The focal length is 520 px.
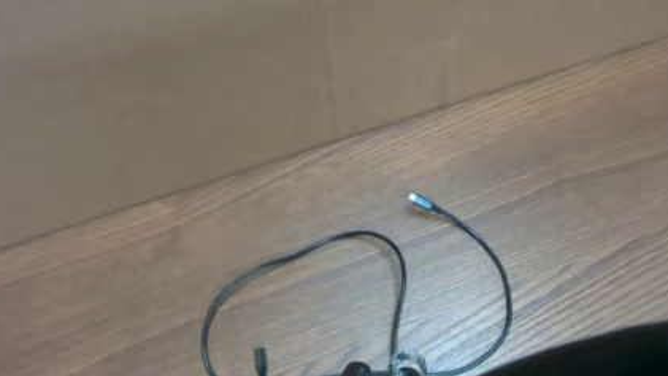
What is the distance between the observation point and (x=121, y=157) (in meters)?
0.588

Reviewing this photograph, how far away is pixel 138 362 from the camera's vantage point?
1.840ft

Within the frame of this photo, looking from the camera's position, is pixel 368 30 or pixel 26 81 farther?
pixel 368 30

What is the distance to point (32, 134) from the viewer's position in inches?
20.81

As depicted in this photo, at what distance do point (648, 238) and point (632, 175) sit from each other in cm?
8.7

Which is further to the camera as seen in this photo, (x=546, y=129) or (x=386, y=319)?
(x=546, y=129)

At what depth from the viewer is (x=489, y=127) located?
662 mm

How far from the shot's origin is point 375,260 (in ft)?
1.928

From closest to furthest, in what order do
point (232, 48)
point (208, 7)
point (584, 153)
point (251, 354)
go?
point (208, 7), point (232, 48), point (251, 354), point (584, 153)

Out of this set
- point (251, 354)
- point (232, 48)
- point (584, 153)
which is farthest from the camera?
point (584, 153)

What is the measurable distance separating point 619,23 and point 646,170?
20.3cm

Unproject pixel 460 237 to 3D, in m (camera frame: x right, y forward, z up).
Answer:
(0.149, 0.590, -0.058)

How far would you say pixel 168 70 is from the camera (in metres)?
0.512

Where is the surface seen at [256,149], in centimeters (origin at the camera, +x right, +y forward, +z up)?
(-9.2, 64.5, 4.6)

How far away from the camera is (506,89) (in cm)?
69.0

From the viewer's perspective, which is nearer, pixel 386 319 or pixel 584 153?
pixel 386 319

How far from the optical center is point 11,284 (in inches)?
24.62

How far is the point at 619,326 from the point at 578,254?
0.089 metres

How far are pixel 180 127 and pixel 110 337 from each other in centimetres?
23.9

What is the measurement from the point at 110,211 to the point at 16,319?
152mm

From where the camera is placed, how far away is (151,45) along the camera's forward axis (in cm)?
48.4

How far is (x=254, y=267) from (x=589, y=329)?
376mm

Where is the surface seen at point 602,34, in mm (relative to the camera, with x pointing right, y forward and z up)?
(359, 659, 206)
